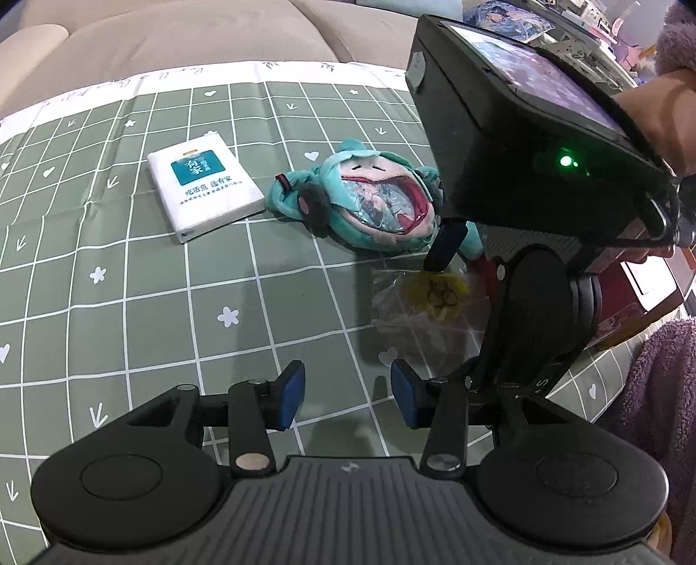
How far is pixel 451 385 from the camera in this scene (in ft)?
0.309

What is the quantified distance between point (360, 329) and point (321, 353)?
3.1 centimetres

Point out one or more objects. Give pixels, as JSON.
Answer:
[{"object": "purple fleecy sleeve", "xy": [653, 382]}, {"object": "beige sofa", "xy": [174, 34]}]

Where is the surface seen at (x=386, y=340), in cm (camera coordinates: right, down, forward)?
(2.4, 3.3, 20.8)

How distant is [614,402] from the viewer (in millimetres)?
234

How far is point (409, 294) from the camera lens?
231 millimetres

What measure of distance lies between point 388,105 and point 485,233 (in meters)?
0.312

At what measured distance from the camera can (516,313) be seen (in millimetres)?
124

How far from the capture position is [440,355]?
213 mm

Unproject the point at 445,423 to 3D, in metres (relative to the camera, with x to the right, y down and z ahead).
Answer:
(0.023, 0.032, 0.072)

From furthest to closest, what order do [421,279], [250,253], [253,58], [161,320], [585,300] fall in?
[253,58], [421,279], [250,253], [161,320], [585,300]

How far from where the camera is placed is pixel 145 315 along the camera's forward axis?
0.572ft

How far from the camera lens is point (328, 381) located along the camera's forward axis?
186mm

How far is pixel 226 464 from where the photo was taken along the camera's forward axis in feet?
0.479

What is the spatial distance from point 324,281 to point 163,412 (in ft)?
0.498

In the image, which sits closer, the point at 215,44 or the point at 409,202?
the point at 409,202

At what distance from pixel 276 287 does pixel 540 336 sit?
0.158 meters

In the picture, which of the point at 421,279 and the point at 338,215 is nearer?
the point at 338,215
